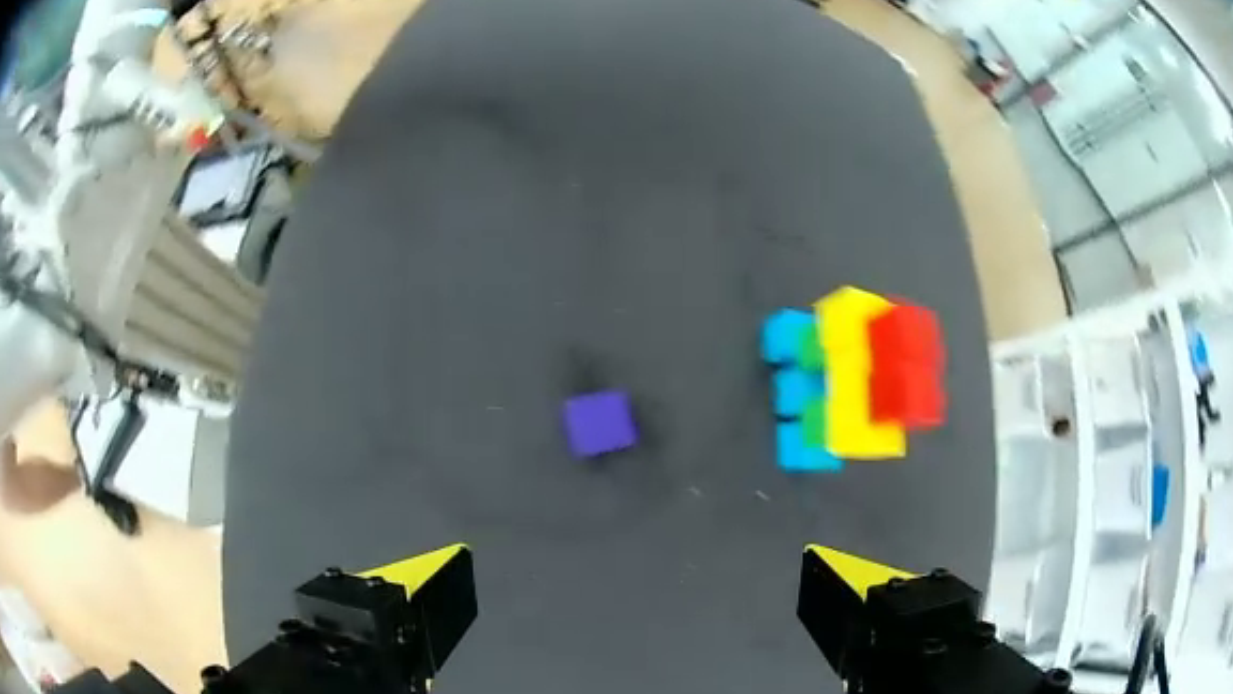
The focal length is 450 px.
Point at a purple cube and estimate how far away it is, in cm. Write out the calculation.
Location: (600, 425)
Edge pixels: (568, 430), (631, 415)
Size in the image = √((631 − 568)² + (430 − 415)²) = 65 px
True size ≈ 3.3 cm
Distance from the camera = focal length × true size ÷ size in the image = 450 × 3.3 ÷ 65 = 22.8 cm
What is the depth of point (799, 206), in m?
0.34
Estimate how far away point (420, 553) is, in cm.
21.6
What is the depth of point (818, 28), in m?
0.43
